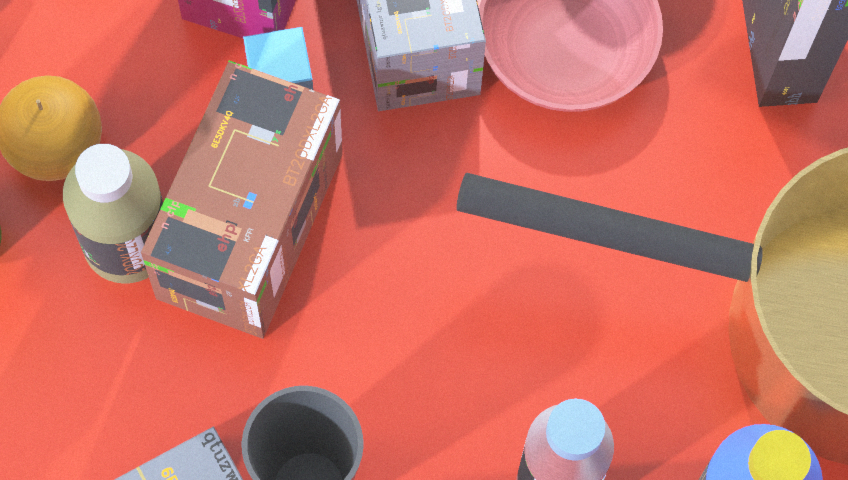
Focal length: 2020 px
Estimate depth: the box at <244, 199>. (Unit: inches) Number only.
45.2
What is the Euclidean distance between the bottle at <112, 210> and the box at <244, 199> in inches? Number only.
2.9
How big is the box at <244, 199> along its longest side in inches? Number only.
5.9
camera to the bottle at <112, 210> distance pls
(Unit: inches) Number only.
44.5
